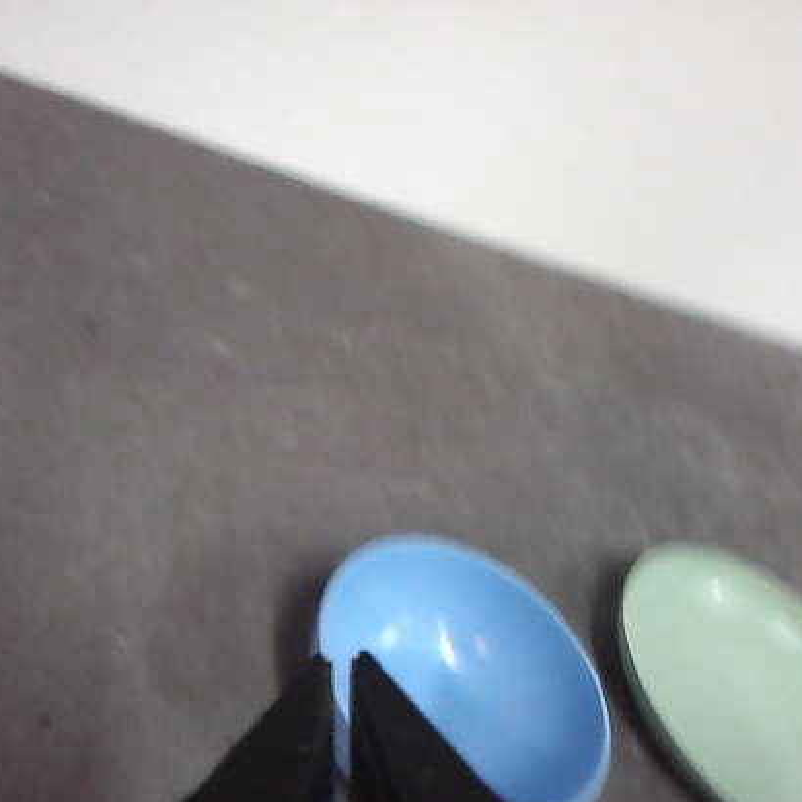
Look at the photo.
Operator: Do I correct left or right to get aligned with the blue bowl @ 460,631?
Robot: right
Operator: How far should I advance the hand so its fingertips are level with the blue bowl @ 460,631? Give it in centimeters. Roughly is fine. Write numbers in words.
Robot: twenty-six centimetres
